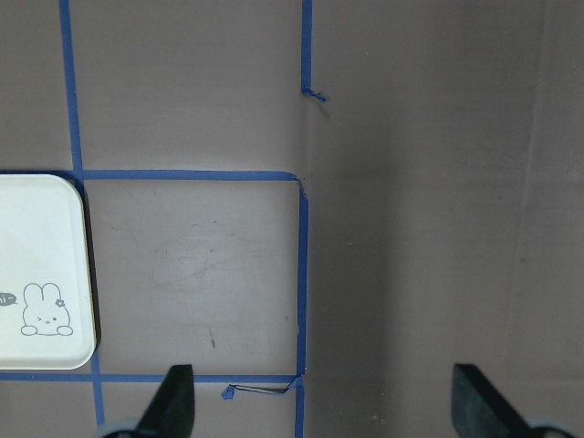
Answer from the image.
### gripper to the tray at <46, 275>: go left or go right?
left

### How far to go forward till I'm level with the tray at <46, 275> in inches?
12.0

